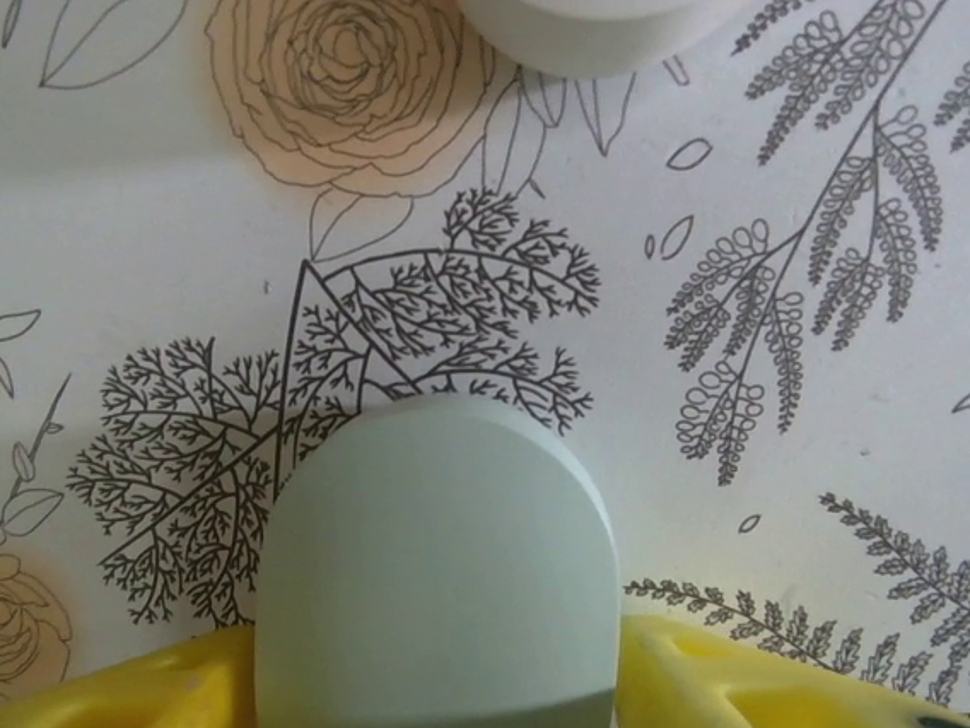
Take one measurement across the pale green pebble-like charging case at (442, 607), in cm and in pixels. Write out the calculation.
Physical size ≈ 3.9 cm
Endpoints: (258, 607), (620, 607)
Size in pixels = 620 − 258 = 362 px
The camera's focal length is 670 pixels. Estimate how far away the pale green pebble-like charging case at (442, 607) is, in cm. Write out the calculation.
Distance = focal length × physical size / size in pixels = 670 × 3.9 / 362 = 7.2 cm
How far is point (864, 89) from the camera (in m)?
0.08
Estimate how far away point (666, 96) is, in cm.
8.3
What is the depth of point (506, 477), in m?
0.07
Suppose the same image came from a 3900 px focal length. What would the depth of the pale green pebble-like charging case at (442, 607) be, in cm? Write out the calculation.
Distance = focal length × physical size / size in pixels = 3900 × 3.9 / 362 = 42.0 cm
